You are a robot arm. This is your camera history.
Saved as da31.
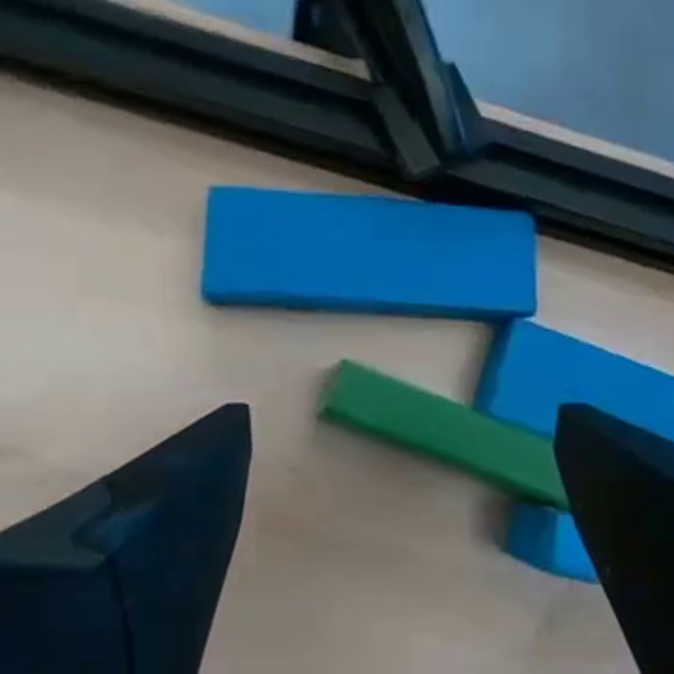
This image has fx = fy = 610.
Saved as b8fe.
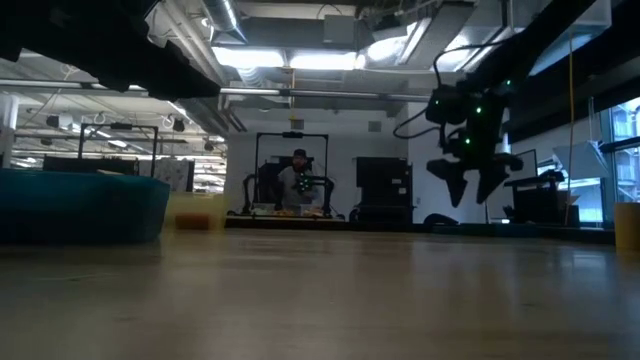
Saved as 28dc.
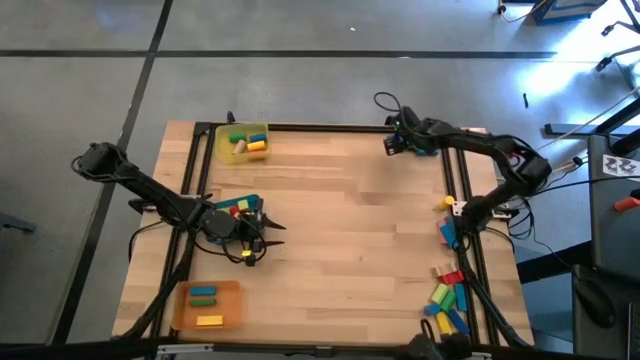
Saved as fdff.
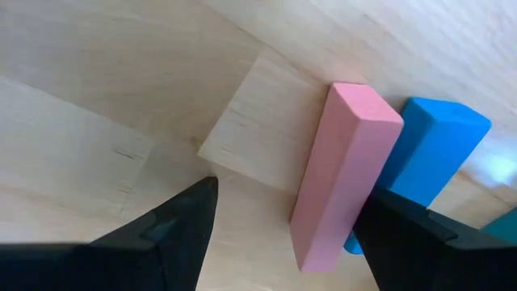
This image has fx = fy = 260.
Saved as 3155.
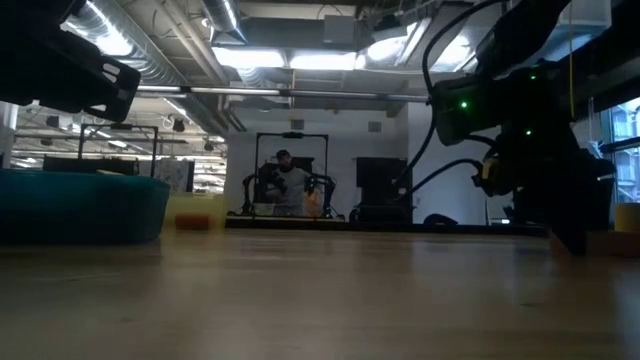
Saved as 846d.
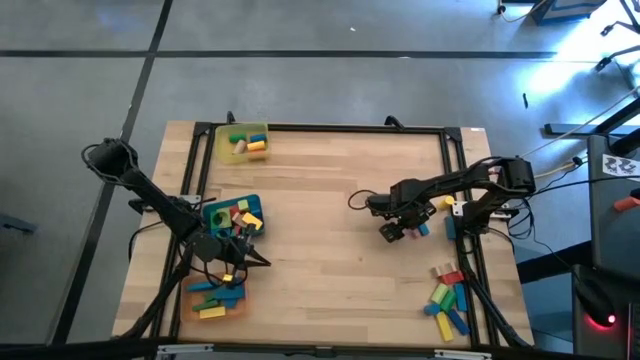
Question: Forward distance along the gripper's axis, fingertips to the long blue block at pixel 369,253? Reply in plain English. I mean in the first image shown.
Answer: For the fingertips to be even with the long blue block at pixel 369,253, the arm must advance 2.9 inches.

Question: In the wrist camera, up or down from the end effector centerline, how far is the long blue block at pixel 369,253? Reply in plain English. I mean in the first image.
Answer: The gripper-frame vertical offset from the gripper line to the long blue block at pixel 369,253 comes out to 0.7 inches up.

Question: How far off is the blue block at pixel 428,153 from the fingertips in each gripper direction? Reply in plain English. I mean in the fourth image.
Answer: Relative to the gripper's fingertips, the blue block at pixel 428,153 is positioned 1.9 inches right, 0.8 inches up and 0.5 inches back.

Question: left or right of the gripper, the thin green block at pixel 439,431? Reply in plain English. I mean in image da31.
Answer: To line up with the thin green block at pixel 439,431, the gripper must shift right.

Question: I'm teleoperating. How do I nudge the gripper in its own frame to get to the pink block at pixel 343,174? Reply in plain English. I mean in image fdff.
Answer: In the tool frame, the pink block at pixel 343,174 is offset from the fingertips by 0.6 inches right, 0.7 inches up and 0.9 inches back.

